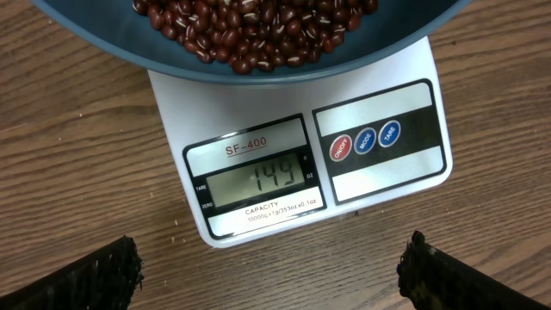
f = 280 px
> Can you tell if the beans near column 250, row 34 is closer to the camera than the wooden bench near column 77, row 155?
Yes
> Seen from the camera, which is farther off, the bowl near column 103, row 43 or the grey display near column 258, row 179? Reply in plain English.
The grey display is further.
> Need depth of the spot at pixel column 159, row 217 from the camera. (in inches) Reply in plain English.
Maybe 6.8in.
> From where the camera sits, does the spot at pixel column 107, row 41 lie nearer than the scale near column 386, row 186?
Yes
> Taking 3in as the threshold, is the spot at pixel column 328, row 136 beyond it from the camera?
Yes
